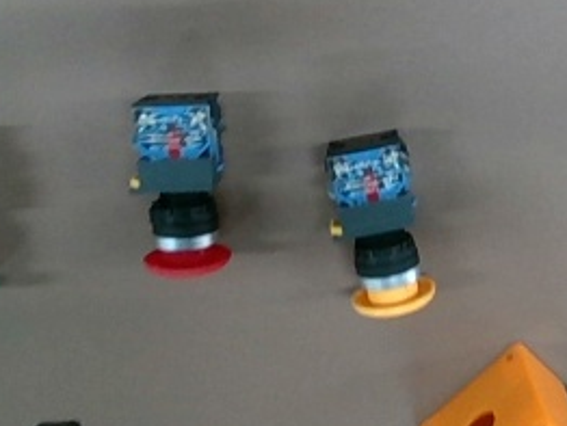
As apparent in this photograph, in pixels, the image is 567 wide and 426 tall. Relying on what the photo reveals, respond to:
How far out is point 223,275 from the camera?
0.415 m

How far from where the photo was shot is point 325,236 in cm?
40.4

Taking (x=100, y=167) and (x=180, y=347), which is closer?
(x=100, y=167)

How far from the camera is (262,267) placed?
1.351ft

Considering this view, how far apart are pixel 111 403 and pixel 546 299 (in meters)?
0.223

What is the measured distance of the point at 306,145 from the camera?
39.0 cm

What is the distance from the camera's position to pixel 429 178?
0.389 metres

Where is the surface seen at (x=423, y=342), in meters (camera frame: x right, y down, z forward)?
(0.070, 0.064, 0.418)

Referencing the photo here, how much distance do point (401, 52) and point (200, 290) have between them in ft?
0.494

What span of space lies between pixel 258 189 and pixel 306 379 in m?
0.102

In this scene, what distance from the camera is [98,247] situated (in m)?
0.415

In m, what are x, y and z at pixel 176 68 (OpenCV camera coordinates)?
(-0.048, -0.066, 0.382)

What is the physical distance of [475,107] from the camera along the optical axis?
0.376 m

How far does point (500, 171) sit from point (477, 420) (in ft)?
0.383

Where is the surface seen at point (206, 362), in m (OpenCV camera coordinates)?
(-0.036, 0.073, 0.431)

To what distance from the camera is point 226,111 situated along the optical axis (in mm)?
388

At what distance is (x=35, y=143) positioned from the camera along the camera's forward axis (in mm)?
400

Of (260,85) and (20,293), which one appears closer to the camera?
(260,85)

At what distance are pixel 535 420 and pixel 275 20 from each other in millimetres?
207
